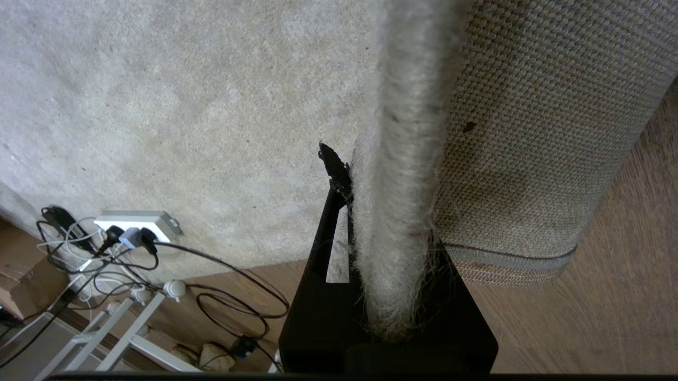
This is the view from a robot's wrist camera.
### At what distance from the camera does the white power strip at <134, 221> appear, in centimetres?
69.8 centimetres

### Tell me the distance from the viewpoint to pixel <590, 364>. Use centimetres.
55.8 centimetres

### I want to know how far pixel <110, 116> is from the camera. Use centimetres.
54.3 centimetres

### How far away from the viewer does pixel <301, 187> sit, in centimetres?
49.8 centimetres

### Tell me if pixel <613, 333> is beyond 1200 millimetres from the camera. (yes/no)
No

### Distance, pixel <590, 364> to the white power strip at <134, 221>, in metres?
0.859 metres

